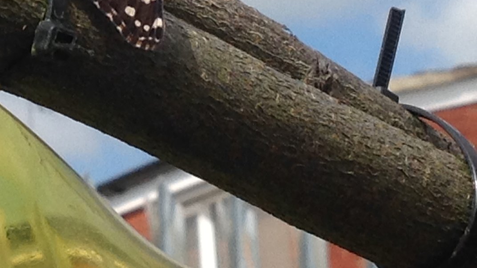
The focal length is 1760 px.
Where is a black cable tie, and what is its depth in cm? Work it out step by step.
Position in the image: (389, 52)
Edges: (382, 92), (396, 8)
Size in the image = sqrt((396 - 382)^2 + (92 - 8)^2) = 85 px
Actual size ≈ 1.9 cm
Distance from the camera = focal length * actual size / size in the image = 1760 * 1.9 / 85 = 39.3 cm
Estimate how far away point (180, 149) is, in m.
0.332
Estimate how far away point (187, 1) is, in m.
0.373
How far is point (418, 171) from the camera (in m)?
0.352
